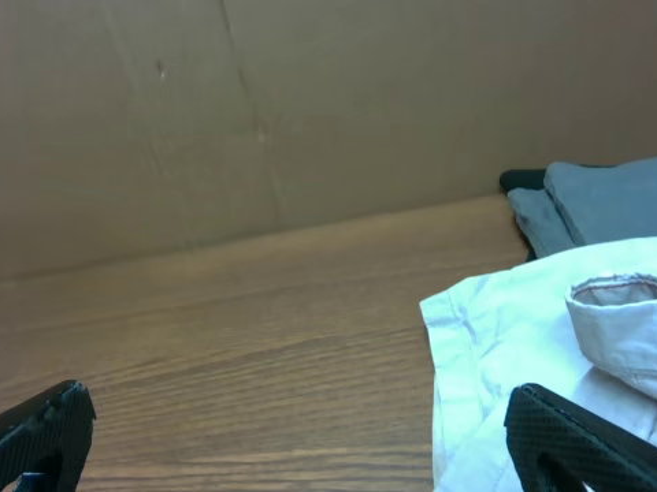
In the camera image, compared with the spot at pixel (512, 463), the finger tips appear higher.
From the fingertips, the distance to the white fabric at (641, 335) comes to 20.5 centimetres.
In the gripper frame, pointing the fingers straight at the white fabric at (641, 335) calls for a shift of 16.6 centimetres to the right and 5.8 centimetres down.
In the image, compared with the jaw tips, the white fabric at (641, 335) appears higher.
